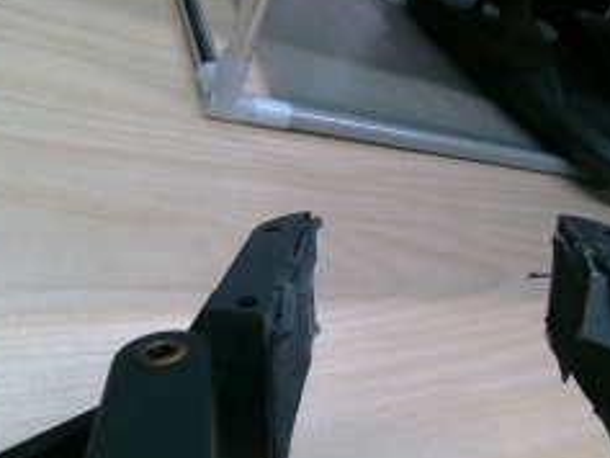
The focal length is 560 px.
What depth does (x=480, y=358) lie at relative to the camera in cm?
19.1

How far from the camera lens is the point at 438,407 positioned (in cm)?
16.9

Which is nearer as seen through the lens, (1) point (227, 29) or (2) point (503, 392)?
(2) point (503, 392)

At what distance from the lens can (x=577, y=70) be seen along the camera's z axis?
1.276 ft

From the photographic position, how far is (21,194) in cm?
17.4

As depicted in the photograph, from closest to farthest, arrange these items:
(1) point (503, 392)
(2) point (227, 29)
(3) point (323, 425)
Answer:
(3) point (323, 425) < (1) point (503, 392) < (2) point (227, 29)

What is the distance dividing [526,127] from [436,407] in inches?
9.51

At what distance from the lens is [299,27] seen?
327mm

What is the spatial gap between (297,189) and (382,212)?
38mm

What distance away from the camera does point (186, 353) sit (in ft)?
0.230

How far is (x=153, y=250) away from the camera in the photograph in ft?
0.577

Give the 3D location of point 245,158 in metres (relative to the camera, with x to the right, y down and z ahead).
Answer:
(-0.022, -0.028, 0.226)

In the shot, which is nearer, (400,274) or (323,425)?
(323,425)

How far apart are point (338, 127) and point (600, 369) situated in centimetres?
19.6

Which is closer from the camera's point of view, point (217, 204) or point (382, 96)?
point (217, 204)

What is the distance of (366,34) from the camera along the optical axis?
0.362 meters

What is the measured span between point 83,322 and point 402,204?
5.53 inches

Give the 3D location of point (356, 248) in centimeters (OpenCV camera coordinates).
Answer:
(2.0, 0.7, 21.0)

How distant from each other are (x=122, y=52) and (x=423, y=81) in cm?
17.9

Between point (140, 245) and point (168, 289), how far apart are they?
0.018m

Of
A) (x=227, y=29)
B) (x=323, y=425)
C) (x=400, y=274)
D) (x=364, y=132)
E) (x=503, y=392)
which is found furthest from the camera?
(x=227, y=29)

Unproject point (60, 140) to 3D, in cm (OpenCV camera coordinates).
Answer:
(-7.9, -2.9, 19.6)

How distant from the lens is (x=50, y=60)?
225 mm
